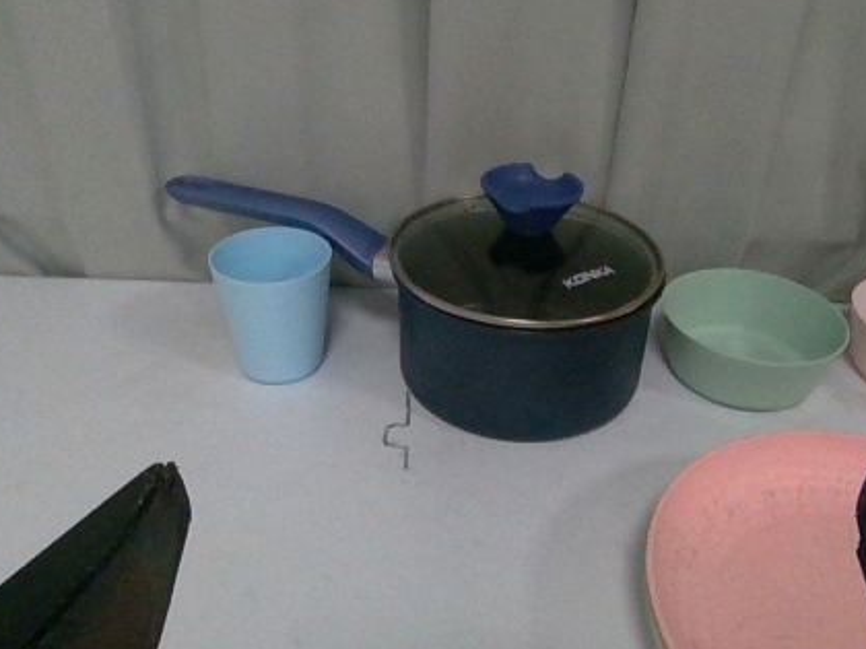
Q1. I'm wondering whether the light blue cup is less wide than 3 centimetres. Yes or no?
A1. No

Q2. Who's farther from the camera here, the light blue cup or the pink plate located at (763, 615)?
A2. The light blue cup

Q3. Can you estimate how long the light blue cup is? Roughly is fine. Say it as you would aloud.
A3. Ten centimetres

